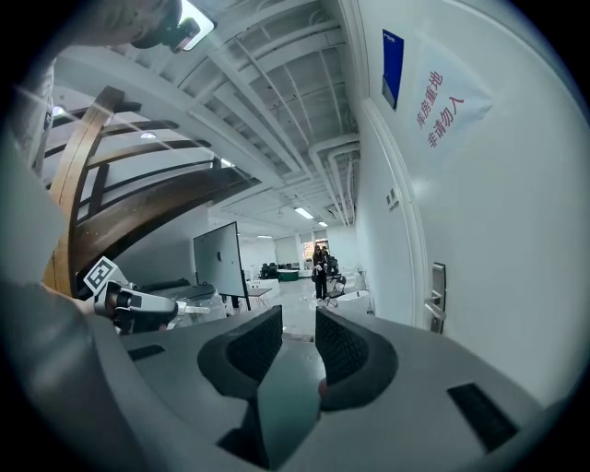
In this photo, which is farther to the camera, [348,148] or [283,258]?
[283,258]

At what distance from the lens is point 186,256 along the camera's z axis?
6.313 ft

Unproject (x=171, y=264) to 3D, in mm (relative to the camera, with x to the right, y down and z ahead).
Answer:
(-1889, 369, 1645)

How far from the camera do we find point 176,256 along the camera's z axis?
175.4 cm

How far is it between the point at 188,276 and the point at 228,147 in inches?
79.06

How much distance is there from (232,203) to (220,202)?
0.761 ft

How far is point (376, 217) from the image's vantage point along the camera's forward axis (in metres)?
1.321

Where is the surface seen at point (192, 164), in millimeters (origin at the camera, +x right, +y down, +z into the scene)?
(-2047, -1460, 2140)

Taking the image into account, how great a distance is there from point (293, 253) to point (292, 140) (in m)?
4.015

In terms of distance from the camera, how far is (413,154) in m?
0.369

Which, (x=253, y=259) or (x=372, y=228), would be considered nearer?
(x=372, y=228)

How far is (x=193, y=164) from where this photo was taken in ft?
7.078

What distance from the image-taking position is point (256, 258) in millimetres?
5323

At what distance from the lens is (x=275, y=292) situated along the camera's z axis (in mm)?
4832

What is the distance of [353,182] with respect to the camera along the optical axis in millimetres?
2293

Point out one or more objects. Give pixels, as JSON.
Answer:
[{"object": "lever handle", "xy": [430, 310]}, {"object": "door lock", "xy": [439, 293]}]

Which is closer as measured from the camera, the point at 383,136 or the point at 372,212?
the point at 383,136

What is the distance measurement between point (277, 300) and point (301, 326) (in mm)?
1819
